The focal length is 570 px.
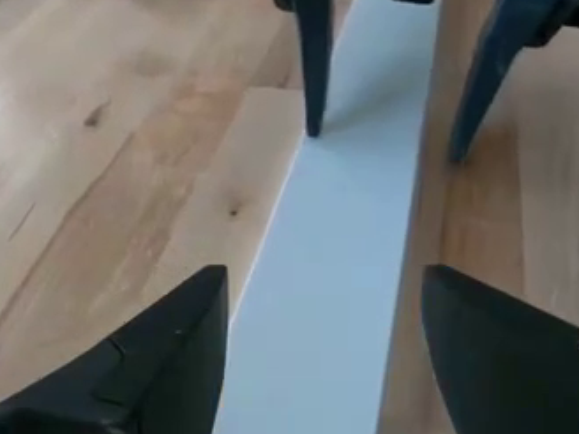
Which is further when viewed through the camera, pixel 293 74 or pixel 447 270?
pixel 293 74

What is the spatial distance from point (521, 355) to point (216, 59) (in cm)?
28.2

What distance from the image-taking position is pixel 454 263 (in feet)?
0.705

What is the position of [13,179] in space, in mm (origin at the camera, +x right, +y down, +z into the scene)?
(-130, -18, 264)

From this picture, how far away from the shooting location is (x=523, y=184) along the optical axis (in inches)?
9.46

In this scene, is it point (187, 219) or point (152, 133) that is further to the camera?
point (152, 133)

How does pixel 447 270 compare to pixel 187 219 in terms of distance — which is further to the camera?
pixel 187 219

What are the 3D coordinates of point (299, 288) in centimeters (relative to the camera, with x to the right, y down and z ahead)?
(0.3, 2.6, 21.1)

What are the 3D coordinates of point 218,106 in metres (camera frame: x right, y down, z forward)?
(-0.037, -0.057, 0.292)

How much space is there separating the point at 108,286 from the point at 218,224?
0.162 ft

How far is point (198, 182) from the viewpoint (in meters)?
0.253

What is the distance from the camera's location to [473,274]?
8.31 inches

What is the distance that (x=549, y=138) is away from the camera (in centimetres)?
25.9

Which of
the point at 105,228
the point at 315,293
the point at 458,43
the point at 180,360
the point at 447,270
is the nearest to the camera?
the point at 180,360

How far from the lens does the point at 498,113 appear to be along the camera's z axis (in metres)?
0.274

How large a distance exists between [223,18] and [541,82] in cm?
19.1

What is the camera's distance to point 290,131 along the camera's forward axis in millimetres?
274

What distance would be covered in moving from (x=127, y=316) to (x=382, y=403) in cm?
9.4

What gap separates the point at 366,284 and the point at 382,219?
0.109 feet

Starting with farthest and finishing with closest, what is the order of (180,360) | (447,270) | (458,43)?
(458,43) > (447,270) > (180,360)

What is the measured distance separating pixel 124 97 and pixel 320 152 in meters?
0.117

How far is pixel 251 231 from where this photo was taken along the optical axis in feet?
0.759

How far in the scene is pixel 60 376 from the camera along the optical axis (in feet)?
0.211
